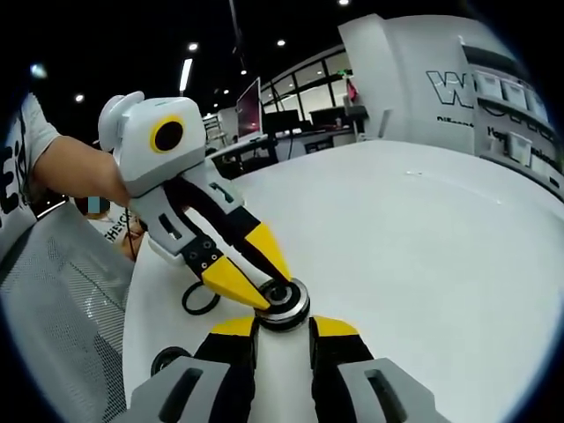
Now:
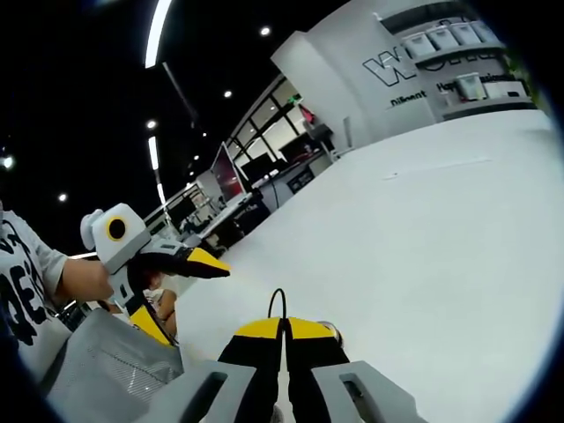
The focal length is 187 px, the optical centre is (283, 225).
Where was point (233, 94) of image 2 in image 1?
[286, 45]
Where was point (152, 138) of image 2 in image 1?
[189, 61]
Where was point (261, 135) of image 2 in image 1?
[298, 93]
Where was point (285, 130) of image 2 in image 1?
[323, 97]
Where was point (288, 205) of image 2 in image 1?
[301, 160]
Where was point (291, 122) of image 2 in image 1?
[332, 92]
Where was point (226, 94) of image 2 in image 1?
[280, 43]
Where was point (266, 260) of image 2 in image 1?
[260, 200]
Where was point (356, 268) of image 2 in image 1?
[356, 240]
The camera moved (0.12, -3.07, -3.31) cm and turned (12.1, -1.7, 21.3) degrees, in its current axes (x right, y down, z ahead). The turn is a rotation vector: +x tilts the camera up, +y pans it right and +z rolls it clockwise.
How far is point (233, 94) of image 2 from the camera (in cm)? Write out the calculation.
In image 1: (286, 45)
Lens distortion: too large to triangulate
Depth by eye ~ 267.6 cm
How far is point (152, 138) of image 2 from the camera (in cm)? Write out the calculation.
In image 1: (189, 61)
Lens distortion: too large to triangulate
Depth by eye ~ 212.3 cm
